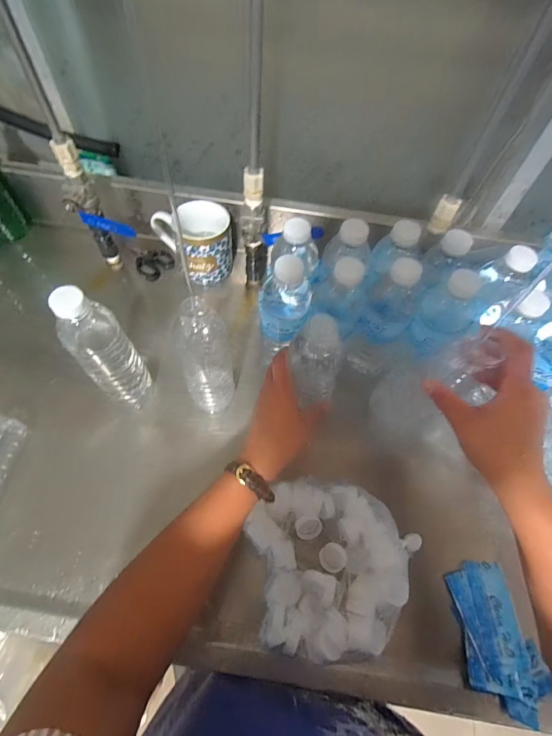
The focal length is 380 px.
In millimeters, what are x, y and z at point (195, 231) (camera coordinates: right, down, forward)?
(-131, -223, 617)

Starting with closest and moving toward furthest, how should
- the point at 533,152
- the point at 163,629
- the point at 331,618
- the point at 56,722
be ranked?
the point at 56,722
the point at 163,629
the point at 331,618
the point at 533,152

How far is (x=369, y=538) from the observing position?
447mm

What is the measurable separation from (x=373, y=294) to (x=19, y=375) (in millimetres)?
698

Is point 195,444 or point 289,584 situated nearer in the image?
point 289,584

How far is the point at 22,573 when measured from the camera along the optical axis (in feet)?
1.422

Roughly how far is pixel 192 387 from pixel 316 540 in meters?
0.247

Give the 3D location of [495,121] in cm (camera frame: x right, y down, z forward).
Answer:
(30.9, -34.7, 53.1)

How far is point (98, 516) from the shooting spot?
47.8cm

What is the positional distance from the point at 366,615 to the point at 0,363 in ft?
2.405

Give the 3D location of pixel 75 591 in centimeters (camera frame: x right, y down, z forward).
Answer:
(-22.9, 25.5, 43.0)

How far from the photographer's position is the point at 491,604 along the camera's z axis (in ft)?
1.423

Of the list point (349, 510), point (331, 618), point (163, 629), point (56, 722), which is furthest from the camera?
point (349, 510)

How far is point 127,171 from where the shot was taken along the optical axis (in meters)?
0.660

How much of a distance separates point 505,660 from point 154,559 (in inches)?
15.22

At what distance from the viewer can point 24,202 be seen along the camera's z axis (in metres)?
0.649

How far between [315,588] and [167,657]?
17.4 centimetres

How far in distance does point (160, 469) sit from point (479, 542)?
42.4cm

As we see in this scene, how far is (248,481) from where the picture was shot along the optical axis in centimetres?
36.7

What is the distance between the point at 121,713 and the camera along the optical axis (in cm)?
27.3

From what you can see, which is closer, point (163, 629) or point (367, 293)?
point (163, 629)

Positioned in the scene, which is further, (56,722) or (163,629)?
(163,629)

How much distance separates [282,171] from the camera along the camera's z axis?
62.4 centimetres
